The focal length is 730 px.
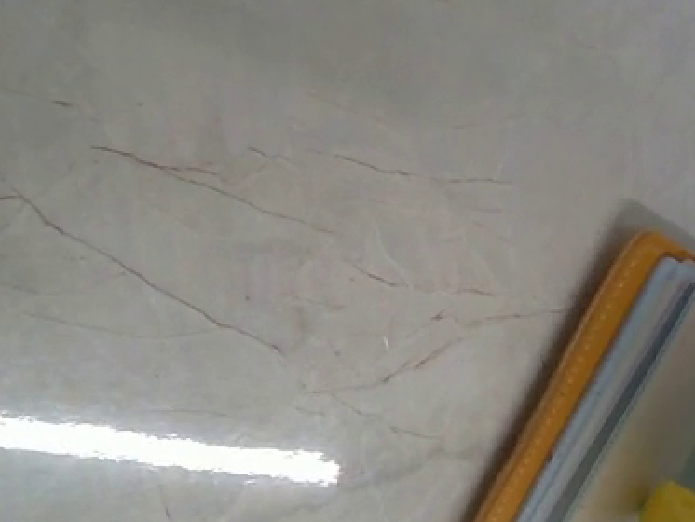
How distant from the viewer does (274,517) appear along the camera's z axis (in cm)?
16.6

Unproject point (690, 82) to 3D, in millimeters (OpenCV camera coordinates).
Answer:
(84, -43, 181)

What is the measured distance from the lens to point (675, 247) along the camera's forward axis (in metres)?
0.191

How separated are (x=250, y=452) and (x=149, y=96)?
78mm

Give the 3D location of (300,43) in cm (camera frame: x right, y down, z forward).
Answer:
(-0.9, -4.0, 13.7)

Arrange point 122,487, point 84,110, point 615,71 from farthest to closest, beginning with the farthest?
point 615,71, point 122,487, point 84,110

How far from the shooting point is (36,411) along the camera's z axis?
135mm

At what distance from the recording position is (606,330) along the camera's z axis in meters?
0.182

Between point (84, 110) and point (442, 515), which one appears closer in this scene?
point (84, 110)

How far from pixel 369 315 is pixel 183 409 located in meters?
0.044

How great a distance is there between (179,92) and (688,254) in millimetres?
139

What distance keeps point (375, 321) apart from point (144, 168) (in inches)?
2.37

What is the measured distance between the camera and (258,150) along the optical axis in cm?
14.0

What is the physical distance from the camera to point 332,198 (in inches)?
5.87

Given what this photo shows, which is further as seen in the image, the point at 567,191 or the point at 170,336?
the point at 567,191

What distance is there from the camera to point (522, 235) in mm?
173

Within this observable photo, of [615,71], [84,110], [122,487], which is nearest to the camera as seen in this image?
[84,110]

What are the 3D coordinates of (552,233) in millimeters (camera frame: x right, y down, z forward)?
(49, -6, 176)

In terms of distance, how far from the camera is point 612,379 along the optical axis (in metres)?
0.186

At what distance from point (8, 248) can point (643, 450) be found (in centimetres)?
16.9

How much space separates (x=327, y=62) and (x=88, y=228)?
0.176 ft

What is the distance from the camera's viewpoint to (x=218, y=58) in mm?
132
